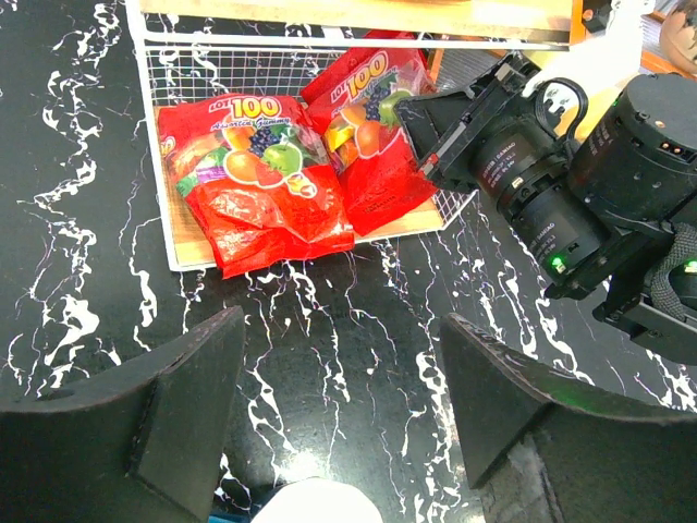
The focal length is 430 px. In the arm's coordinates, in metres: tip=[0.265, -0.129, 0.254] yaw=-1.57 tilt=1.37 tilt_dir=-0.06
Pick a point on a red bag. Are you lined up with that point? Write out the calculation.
Red bag: pixel (245, 158)
Going straight down, the gripper lands at: (265, 422)
Error right in the image ≈ -0.048 m
Error up in the image ≈ 0.212 m
Image right, in the arm's axes = (cos(yaw), sin(yaw)) = (cos(-1.57), sin(-1.57)) = (0.001, -1.000)
Image up, in the arm's axes = (-sin(yaw), cos(yaw)) = (1.000, 0.001)
Move = error right * image right + error up * image up = -0.048 * (0.001, -1.000) + 0.212 * (1.000, 0.001) = (0.212, 0.048) m
New position = tip + move = (0.265, -0.129) + (0.212, 0.048) = (0.477, -0.081) m
Length of the move = sqrt(0.212^2 + 0.048^2) = 0.217 m
Lined up (within 0.02 m)? 0.217 >= 0.02, so no
